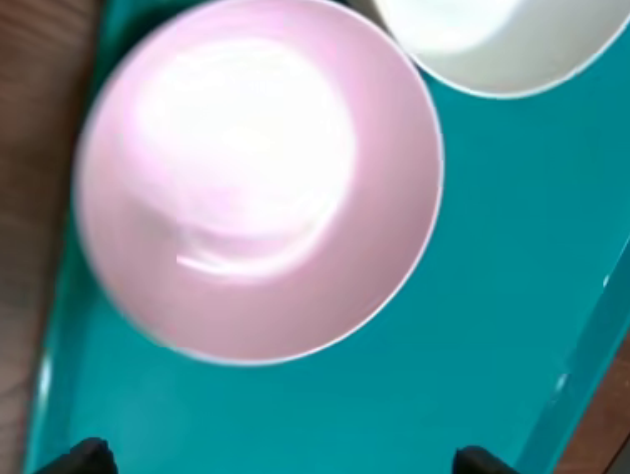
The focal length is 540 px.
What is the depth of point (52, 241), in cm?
20.4
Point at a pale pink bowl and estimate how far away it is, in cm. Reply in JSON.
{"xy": [259, 157], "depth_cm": 20.3}
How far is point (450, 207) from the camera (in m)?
0.25
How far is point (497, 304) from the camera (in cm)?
28.8
